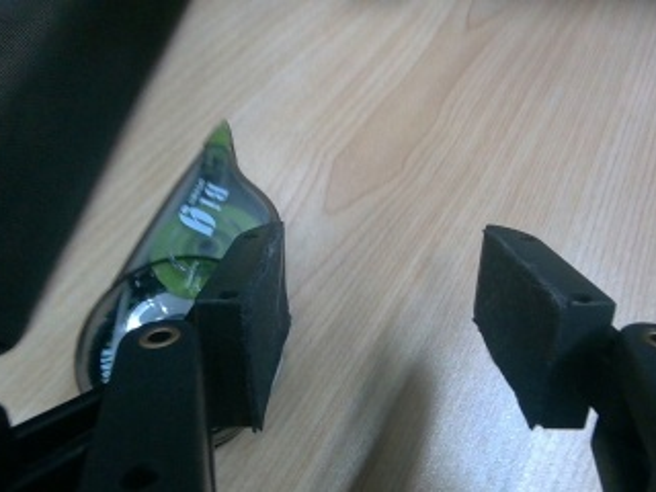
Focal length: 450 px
1. quick check: point [599, 349] or point [234, 189] closer to cam?
A: point [599, 349] B: point [234, 189]
A
2. Point [529, 93] farther than point [599, 378] by?
A: 11.5 centimetres B: 23.2 centimetres
A
3. Give me the range from the camera to point [525, 294].
A: 16.4 centimetres B: 7.9 centimetres
B
4. Work out how far point [624, 212] is from the camera's viewpoint.
A: 15.5 centimetres B: 22.0 centimetres C: 7.6 centimetres D: 10.9 centimetres
A
